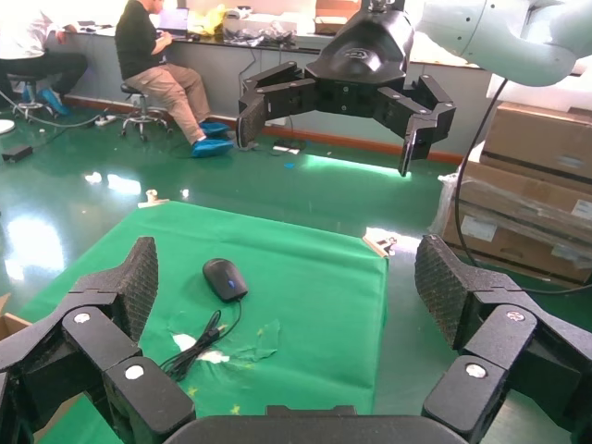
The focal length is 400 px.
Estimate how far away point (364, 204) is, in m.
2.612
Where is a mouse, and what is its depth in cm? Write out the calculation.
Position in the image: (225, 278)
Edge pixels: (211, 287), (240, 271)
Apparent span = √((240 − 211)² + (287 − 271)²) = 33 px
Real span ≈ 6.0 cm
Distance = focal length × real span / apparent span = 400 × 6.0 / 33 = 72.7 cm
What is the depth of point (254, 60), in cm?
319.6
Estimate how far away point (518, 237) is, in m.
1.887
